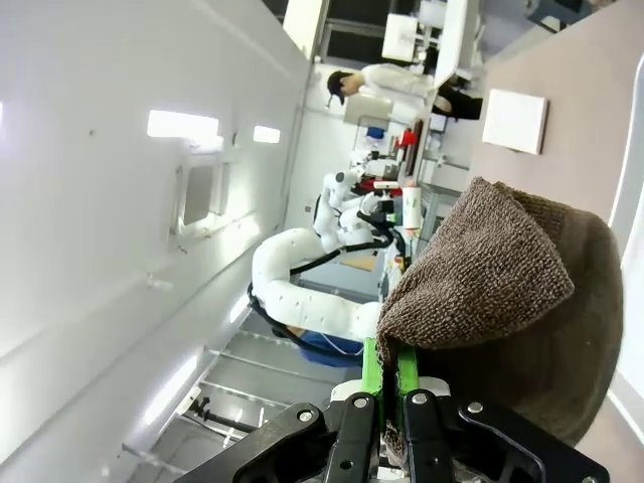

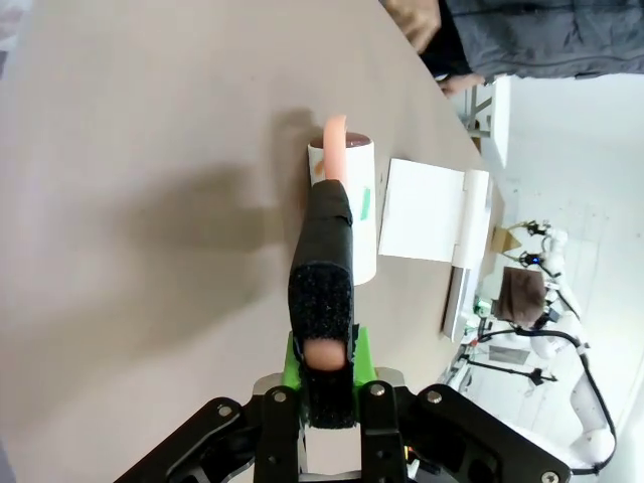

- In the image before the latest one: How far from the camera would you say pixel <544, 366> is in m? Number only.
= 0.13
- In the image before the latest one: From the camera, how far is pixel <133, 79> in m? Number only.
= 1.93
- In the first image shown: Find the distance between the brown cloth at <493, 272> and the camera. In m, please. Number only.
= 0.11
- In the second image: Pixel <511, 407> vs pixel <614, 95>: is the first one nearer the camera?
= no
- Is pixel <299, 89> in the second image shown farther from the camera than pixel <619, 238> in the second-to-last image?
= no
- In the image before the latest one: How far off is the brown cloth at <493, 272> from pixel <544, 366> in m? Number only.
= 0.06
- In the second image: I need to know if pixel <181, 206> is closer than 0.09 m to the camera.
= no
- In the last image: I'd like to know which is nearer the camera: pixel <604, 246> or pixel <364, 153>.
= pixel <364, 153>
